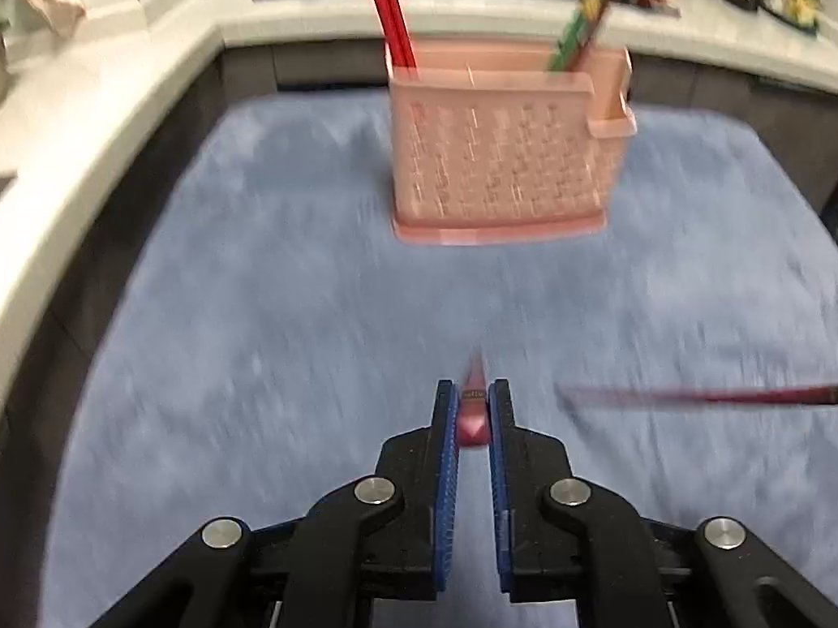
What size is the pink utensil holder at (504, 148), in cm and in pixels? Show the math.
True size: about 16.3 cm
Edge pixels: (512, 40), (512, 241)
Size in the image = 241 - 40 = 201 px
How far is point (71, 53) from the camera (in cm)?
56.7
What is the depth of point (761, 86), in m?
0.785
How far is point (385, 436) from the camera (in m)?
0.288
